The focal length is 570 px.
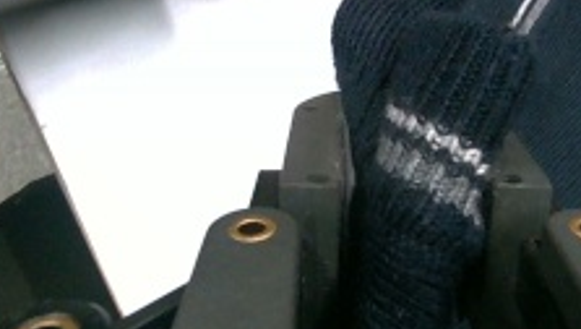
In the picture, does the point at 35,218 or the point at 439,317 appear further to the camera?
the point at 35,218

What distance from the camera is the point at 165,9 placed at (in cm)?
20.1

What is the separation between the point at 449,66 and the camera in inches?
3.32

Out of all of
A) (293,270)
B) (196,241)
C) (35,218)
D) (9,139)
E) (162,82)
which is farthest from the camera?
(9,139)

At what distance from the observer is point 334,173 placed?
3.25 inches

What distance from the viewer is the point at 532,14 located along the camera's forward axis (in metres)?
0.182

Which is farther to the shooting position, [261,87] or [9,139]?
[9,139]

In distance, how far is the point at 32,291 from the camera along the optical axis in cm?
20.3

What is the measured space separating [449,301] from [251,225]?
0.031 meters

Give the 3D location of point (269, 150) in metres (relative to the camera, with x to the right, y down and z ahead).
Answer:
(-0.006, -0.004, 0.168)

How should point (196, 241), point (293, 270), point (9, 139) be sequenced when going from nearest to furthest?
point (293, 270), point (196, 241), point (9, 139)

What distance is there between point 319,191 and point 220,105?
4.08 inches

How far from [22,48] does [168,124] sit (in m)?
0.060

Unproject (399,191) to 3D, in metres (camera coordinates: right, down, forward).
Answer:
(0.016, 0.004, 0.082)

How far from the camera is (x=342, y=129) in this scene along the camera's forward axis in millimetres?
99

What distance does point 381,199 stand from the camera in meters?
0.083

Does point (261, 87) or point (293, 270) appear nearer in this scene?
point (293, 270)

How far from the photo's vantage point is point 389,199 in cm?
8.2

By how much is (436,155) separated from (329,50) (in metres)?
0.113

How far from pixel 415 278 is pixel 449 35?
37 millimetres

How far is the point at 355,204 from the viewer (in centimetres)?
8.6

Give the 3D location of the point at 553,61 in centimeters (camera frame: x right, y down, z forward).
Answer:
(8.5, -3.3, 17.4)

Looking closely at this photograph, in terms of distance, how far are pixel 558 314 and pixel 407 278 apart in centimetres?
2.1
